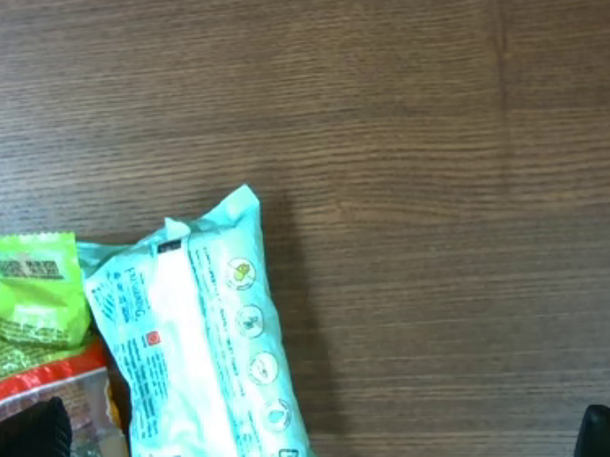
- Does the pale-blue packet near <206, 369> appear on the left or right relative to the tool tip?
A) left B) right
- A
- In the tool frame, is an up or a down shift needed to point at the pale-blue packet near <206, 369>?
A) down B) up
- A
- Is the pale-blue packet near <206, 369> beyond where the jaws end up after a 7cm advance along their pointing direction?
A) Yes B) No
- A
